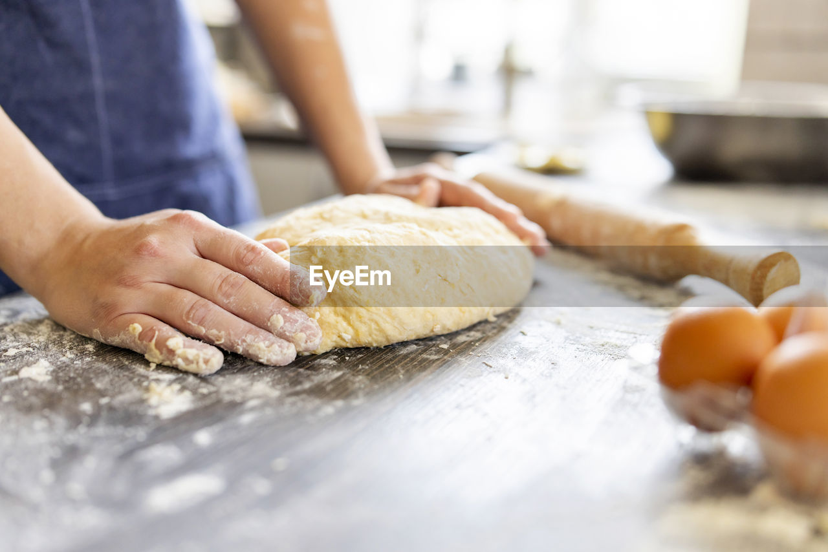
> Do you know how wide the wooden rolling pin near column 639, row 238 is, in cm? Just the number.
4.8
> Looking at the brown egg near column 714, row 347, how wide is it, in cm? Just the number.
3.6
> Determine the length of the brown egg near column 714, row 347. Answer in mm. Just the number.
54
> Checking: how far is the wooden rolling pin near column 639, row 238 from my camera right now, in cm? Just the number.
65.5
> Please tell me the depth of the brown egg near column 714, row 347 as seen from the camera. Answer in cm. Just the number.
40.5
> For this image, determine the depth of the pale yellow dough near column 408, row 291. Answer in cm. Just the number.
52.8
